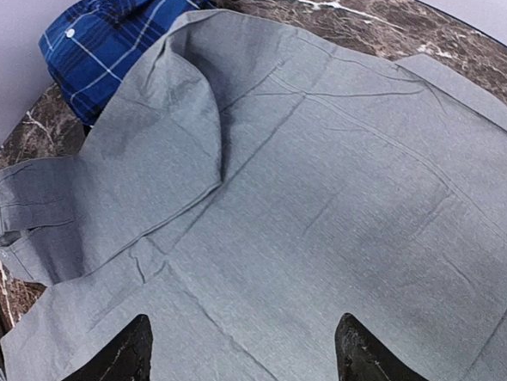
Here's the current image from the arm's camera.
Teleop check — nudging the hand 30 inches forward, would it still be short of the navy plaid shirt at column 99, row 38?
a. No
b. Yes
a. No
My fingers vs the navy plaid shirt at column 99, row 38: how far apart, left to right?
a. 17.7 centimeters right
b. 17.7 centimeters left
b. 17.7 centimeters left
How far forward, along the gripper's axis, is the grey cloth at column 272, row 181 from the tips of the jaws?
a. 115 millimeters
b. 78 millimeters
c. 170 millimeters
c. 170 millimeters
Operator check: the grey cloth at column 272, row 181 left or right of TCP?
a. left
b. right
b. right
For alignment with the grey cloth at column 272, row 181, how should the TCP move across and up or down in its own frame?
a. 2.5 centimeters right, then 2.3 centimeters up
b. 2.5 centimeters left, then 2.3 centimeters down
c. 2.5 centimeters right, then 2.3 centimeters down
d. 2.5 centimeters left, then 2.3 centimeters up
c. 2.5 centimeters right, then 2.3 centimeters down
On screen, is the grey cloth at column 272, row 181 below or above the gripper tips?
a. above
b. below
a. above
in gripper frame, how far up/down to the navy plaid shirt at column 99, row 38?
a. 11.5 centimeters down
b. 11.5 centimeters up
b. 11.5 centimeters up
